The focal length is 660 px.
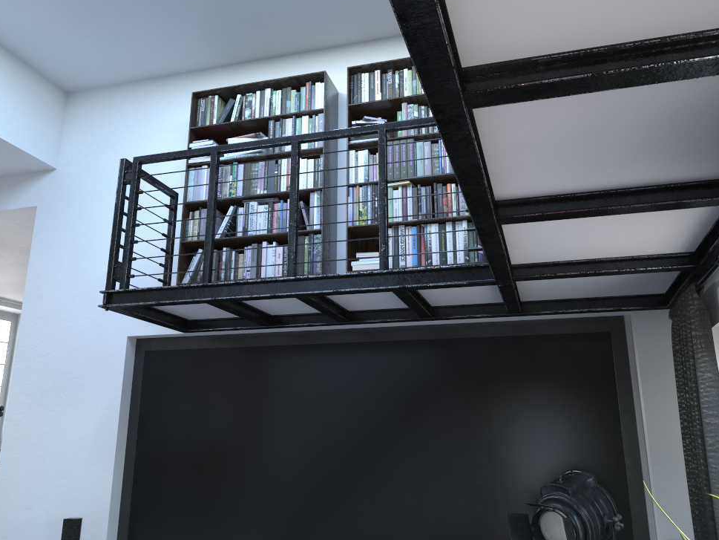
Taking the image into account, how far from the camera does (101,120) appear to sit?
532cm

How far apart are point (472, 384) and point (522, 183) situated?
7.18 feet

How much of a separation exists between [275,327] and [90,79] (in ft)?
8.83

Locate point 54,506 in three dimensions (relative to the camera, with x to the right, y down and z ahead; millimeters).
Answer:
(-2101, 1629, 4563)

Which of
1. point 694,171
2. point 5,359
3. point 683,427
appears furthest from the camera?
point 5,359

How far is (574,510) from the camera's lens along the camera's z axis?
9.47 feet

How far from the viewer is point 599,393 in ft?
12.8

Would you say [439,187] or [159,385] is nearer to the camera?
[439,187]

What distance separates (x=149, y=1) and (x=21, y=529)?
3.72 meters

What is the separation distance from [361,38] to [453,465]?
119 inches

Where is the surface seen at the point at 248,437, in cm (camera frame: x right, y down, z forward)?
(-74, 111, 442)

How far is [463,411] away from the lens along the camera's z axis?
13.4ft

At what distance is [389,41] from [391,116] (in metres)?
0.65

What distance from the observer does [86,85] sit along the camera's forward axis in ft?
17.6

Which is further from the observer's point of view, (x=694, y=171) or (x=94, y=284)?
(x=94, y=284)

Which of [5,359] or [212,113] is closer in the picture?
[212,113]

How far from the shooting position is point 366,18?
14.9 ft

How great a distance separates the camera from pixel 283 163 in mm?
4421

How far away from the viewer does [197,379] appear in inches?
182

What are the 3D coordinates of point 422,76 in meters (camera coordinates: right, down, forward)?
(0.13, -0.41, 1.39)

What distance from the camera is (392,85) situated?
437 centimetres

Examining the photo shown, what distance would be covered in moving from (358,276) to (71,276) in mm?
2741

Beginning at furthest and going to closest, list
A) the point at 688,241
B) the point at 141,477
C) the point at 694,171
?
the point at 141,477 > the point at 688,241 > the point at 694,171
